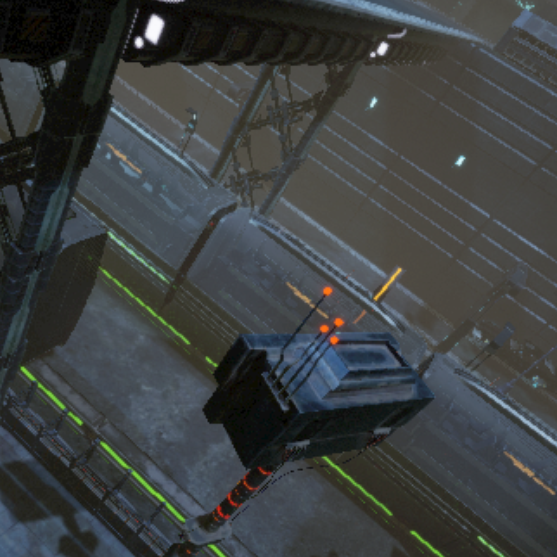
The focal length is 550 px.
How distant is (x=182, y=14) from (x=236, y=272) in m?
11.2

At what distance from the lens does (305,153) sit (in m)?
22.2

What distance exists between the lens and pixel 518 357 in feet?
105

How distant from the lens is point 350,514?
1999 cm

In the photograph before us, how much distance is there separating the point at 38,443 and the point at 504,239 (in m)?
27.1

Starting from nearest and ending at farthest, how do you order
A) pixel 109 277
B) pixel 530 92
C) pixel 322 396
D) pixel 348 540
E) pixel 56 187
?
1. pixel 322 396
2. pixel 56 187
3. pixel 348 540
4. pixel 109 277
5. pixel 530 92

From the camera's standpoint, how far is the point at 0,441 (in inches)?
529

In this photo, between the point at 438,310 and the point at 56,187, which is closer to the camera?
the point at 56,187

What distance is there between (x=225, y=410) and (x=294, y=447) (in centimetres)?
99

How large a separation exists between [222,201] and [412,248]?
38.1 ft

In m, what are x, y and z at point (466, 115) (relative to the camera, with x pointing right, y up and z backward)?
(9.20, 8.14, -31.83)

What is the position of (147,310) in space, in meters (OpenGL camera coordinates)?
(-5.51, -1.38, -22.43)

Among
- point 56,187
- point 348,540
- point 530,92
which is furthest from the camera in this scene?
point 530,92

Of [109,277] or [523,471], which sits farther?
[109,277]

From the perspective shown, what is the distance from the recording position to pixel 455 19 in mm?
40950

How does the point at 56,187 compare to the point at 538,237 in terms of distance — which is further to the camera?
the point at 538,237

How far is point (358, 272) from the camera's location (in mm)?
33889

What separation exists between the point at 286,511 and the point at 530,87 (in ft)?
77.7

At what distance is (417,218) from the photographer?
34118 mm

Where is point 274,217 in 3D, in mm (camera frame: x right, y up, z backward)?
(-533, 3465, -33875)

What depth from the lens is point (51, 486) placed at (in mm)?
13280

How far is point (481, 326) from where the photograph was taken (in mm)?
32761

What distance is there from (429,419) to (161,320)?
10.7 metres
